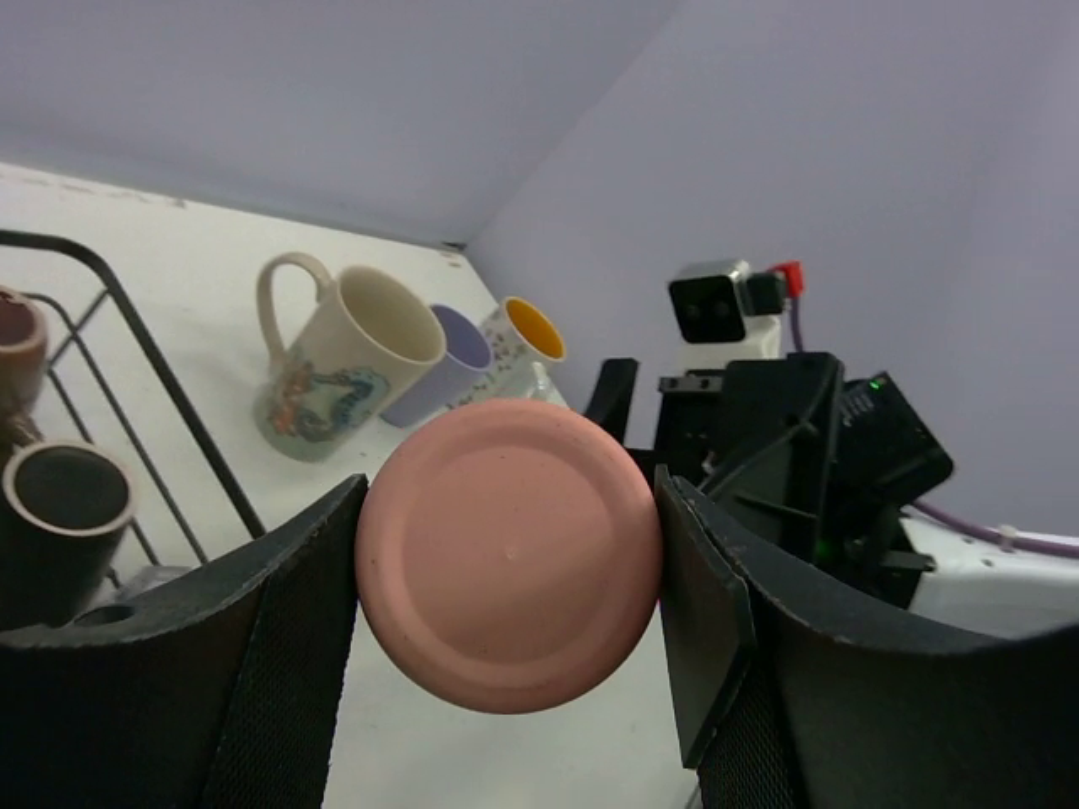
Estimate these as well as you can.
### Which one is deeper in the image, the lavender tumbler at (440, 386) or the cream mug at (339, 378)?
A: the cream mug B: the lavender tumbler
B

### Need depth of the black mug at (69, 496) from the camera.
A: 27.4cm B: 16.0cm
A

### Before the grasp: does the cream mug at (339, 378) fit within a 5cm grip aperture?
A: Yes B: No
B

